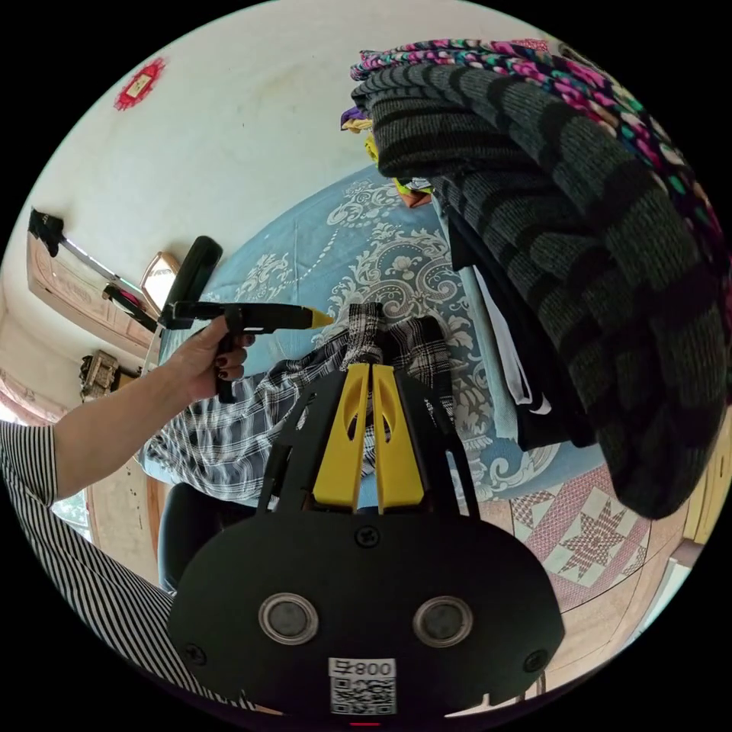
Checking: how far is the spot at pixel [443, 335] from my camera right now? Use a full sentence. In camera coordinates, the spot at pixel [443, 335] has a depth of 0.264 m.
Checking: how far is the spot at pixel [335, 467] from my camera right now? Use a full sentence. In camera coordinates, the spot at pixel [335, 467] has a depth of 0.067 m.
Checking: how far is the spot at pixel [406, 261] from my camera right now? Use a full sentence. In camera coordinates, the spot at pixel [406, 261] has a depth of 0.335 m.
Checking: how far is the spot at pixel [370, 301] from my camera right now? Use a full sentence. In camera coordinates, the spot at pixel [370, 301] has a depth of 0.339 m.
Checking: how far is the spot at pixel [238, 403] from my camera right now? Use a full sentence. In camera coordinates, the spot at pixel [238, 403] has a depth of 0.397 m.
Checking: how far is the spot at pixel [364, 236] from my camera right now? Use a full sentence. In camera coordinates, the spot at pixel [364, 236] has a depth of 0.417 m.
